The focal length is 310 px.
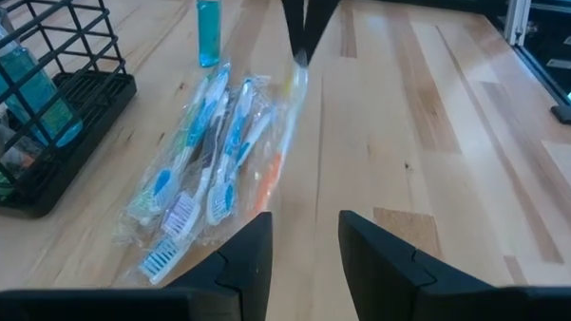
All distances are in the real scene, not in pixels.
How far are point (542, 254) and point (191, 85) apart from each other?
0.332 meters

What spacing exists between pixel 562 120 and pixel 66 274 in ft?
1.525

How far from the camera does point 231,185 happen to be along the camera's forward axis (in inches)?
8.13

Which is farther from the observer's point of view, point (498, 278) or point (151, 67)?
point (151, 67)

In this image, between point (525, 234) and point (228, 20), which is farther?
point (228, 20)

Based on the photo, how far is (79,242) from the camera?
19.4 centimetres

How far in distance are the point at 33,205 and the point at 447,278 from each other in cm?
23.5

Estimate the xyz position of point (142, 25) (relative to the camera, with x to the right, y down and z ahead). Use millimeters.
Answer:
(-188, -178, 401)

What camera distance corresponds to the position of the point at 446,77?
37.6cm

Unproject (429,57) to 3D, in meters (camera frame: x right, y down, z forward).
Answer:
(0.190, -0.136, 0.407)

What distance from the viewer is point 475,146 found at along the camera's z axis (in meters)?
0.294

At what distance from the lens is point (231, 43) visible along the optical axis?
0.388 m

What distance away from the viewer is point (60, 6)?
0.644 feet

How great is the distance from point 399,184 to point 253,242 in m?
0.202

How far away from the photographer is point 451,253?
0.214m

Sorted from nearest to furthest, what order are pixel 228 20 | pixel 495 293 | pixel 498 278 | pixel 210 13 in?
pixel 495 293 < pixel 498 278 < pixel 210 13 < pixel 228 20

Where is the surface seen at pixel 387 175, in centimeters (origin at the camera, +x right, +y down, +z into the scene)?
(8.5, 1.2, 25.8)

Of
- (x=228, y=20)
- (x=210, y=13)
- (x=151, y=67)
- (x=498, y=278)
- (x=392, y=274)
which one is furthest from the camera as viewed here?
(x=228, y=20)

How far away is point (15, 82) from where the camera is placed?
7.31 inches

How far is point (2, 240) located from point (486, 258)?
1.051 ft

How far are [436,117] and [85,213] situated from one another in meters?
0.325

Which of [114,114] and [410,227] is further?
[114,114]

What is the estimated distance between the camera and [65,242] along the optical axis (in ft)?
0.632
